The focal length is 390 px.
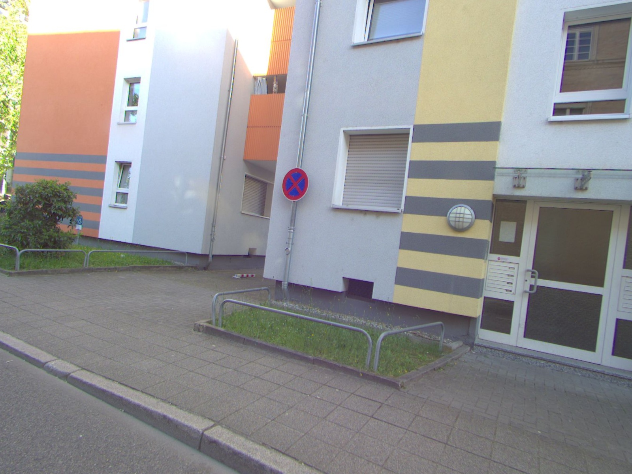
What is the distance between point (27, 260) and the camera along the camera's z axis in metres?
8.68

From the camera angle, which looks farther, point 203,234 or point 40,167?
point 40,167

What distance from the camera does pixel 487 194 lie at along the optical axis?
5.84m

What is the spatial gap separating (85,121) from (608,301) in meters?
15.8

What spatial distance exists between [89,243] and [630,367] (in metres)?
15.1

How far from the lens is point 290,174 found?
7209 millimetres

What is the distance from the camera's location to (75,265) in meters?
8.97

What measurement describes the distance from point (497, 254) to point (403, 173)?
1925 mm

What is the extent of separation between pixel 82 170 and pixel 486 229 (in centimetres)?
1385

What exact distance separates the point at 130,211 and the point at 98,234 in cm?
163

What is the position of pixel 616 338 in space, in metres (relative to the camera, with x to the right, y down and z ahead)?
(4.01, 1.31, 5.37)

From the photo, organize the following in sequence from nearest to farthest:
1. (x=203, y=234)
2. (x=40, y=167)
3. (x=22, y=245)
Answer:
(x=22, y=245)
(x=203, y=234)
(x=40, y=167)

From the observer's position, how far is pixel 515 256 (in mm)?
6020

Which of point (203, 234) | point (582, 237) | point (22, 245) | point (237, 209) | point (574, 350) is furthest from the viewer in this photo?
point (237, 209)

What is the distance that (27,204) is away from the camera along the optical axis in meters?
9.35

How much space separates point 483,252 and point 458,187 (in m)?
1.01

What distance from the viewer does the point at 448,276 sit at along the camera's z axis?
19.6ft

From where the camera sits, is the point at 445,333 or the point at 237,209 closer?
the point at 445,333

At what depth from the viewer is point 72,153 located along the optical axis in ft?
46.6

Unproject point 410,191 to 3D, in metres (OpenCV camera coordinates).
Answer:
(1.50, -0.70, 6.34)

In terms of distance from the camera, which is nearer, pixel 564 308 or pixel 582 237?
pixel 564 308

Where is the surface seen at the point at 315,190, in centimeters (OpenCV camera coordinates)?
(-2, -81, 711)

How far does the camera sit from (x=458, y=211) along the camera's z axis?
5.92 meters
